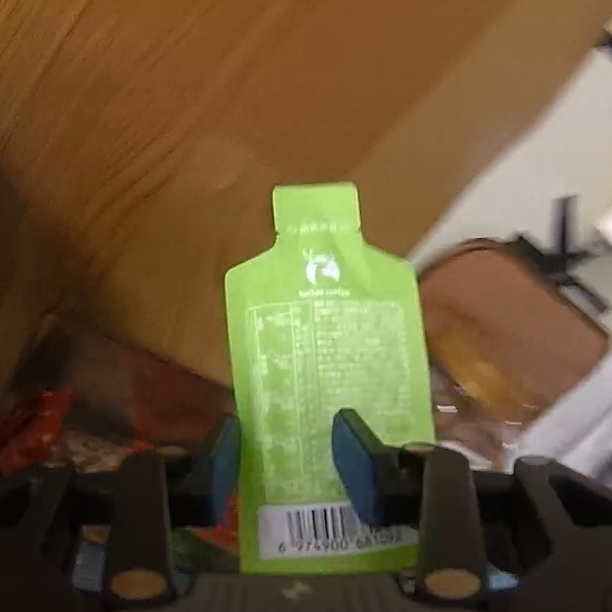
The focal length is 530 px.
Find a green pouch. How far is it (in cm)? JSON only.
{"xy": [323, 314], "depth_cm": 14.4}
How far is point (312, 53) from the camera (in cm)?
24.6
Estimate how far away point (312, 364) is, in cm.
14.1
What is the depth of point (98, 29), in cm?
20.6
